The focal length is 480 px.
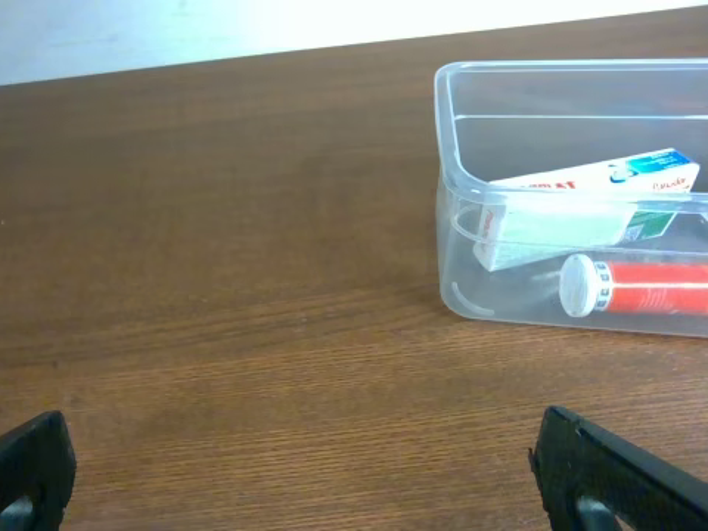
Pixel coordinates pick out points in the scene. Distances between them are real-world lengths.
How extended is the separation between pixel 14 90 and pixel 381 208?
0.480 meters

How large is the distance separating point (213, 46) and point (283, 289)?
1.282 ft

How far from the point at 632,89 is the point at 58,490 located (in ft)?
1.088

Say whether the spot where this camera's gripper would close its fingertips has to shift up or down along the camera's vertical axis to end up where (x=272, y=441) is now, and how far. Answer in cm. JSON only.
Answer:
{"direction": "down", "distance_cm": 5.4}

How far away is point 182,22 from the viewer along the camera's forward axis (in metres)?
0.531

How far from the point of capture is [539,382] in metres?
0.261

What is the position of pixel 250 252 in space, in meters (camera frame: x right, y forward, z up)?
(-0.073, 0.331, 0.009)

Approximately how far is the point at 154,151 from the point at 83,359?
0.741ft

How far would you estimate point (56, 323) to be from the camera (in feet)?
0.939

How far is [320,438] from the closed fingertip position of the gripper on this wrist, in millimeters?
153

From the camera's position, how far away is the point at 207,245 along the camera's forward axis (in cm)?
33.6

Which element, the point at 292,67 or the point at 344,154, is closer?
the point at 344,154

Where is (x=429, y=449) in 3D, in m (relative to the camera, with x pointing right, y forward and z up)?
(0.036, 0.235, -0.089)

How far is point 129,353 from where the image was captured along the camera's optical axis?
271 millimetres

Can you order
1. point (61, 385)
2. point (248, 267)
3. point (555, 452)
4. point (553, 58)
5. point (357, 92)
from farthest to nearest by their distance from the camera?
point (553, 58), point (357, 92), point (248, 267), point (61, 385), point (555, 452)

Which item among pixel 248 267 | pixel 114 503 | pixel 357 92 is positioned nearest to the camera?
pixel 114 503

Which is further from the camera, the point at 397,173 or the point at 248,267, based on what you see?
the point at 397,173

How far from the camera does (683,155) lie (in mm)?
305

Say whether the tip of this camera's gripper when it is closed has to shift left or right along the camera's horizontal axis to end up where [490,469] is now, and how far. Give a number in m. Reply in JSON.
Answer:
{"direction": "right", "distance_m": 0.073}

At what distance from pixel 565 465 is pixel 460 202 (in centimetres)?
15.9

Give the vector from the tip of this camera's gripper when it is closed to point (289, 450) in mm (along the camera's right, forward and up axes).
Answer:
(-22, 139, -57)

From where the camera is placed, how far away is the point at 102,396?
0.252 meters

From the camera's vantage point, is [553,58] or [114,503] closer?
[114,503]

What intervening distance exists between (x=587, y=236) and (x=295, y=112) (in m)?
0.310

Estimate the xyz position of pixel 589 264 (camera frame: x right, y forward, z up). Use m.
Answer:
(0.124, 0.266, 0.000)

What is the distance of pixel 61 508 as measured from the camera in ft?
0.285

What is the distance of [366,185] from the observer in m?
0.383
